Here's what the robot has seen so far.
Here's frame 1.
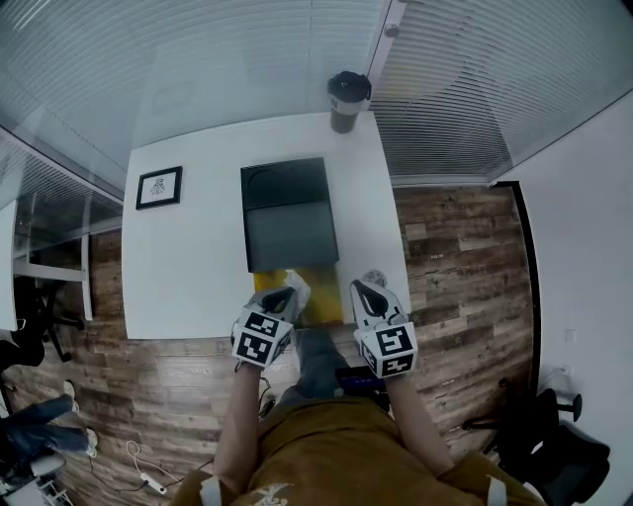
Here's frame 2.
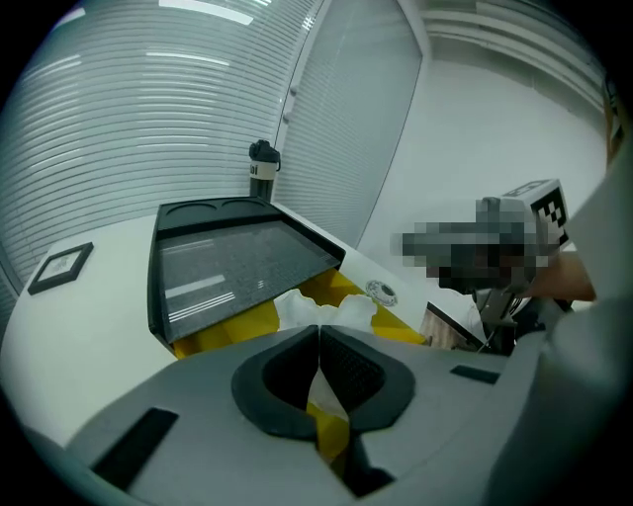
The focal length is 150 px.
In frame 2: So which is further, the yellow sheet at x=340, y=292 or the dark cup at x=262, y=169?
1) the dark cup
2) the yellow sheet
1

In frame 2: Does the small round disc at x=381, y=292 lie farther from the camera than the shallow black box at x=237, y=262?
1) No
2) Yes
2

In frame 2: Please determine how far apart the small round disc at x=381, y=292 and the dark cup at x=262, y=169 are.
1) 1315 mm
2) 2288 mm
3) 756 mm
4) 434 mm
4

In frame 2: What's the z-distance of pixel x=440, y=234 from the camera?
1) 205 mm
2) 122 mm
2

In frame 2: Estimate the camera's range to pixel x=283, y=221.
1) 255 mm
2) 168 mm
1

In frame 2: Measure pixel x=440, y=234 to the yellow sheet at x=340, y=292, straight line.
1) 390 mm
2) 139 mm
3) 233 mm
2

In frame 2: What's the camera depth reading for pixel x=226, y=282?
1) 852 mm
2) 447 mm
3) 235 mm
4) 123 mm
4

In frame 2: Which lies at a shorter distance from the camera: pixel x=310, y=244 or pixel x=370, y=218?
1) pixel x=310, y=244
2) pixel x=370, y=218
1

